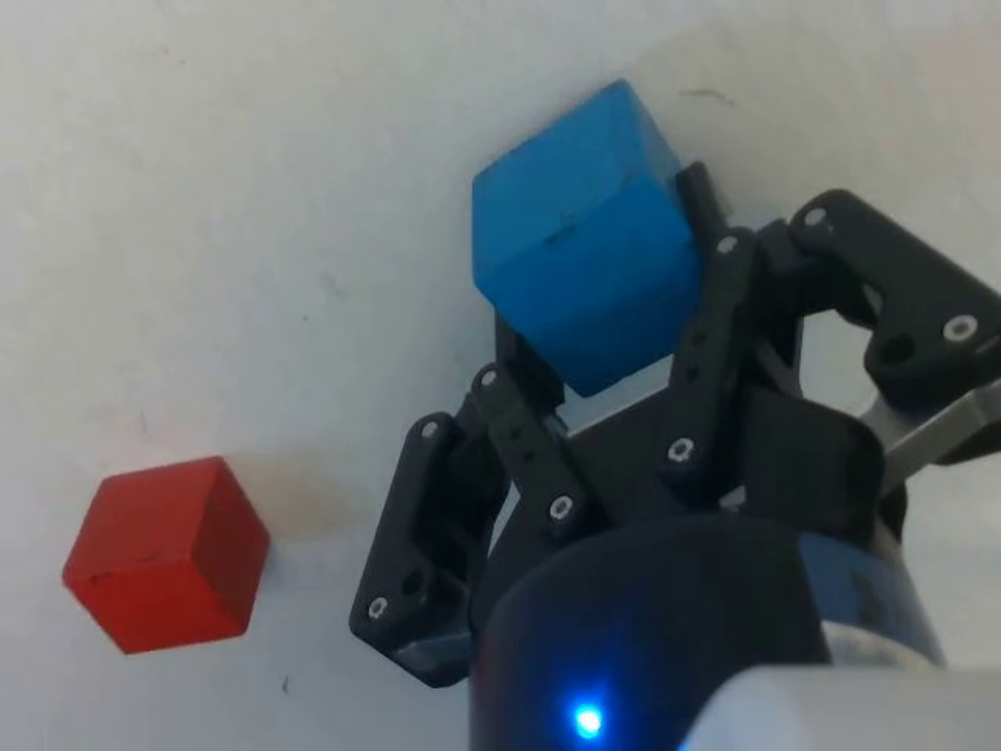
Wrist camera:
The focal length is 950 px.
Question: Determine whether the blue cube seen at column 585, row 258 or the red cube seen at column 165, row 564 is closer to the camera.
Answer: The blue cube.

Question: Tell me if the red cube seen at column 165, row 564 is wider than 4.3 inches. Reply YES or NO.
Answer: NO.

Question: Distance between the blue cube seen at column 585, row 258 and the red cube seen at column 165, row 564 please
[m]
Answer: Roughly 0.195 meters.

